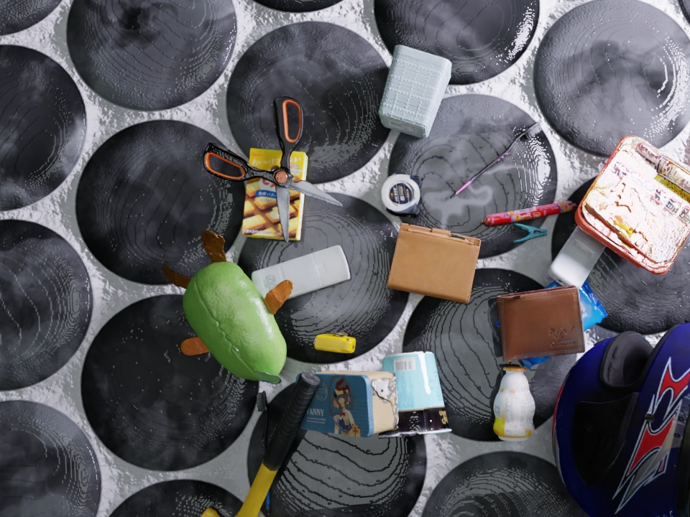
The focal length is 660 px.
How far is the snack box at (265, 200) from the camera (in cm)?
103.8
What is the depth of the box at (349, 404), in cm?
95.8
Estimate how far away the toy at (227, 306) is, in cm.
99.2
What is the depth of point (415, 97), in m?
0.982
